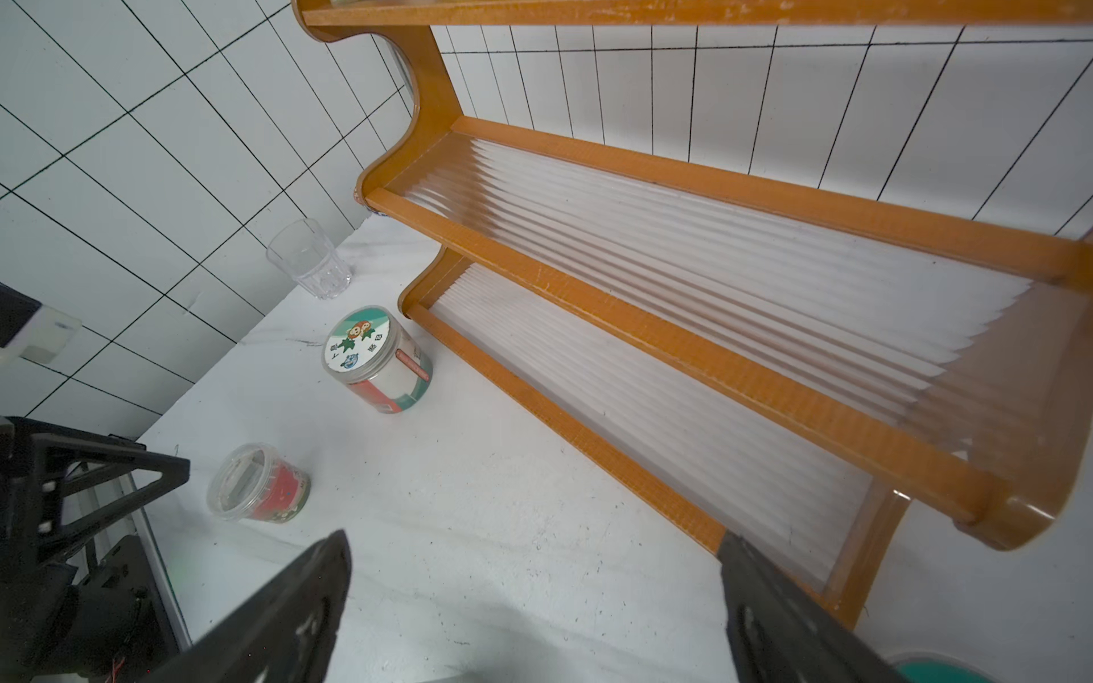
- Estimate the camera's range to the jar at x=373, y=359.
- 0.380 m
